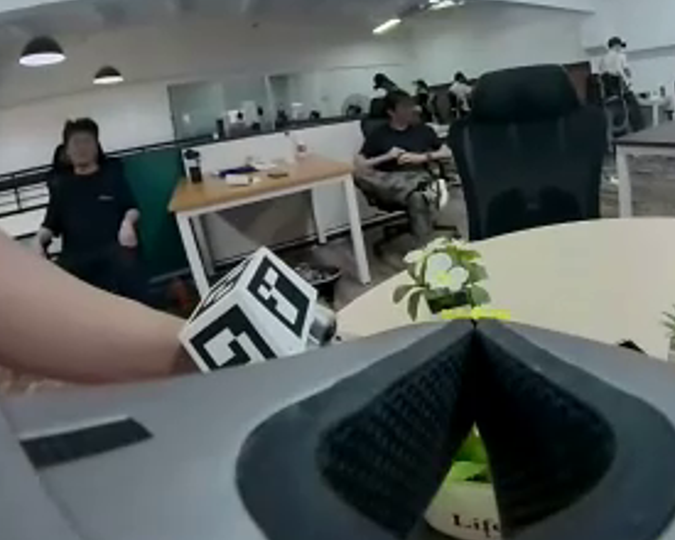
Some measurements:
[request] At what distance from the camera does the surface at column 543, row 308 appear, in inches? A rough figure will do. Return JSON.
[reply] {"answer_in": 23}
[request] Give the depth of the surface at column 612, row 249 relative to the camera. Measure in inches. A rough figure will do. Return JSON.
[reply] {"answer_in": 26}
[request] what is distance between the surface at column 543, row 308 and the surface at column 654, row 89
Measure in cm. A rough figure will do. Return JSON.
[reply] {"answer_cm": 534}
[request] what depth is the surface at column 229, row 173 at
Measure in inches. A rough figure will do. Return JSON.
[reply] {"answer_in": 104}
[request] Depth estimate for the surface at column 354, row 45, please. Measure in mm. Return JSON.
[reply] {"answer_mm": 6842}
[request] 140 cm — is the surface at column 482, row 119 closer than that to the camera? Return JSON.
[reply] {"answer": true}
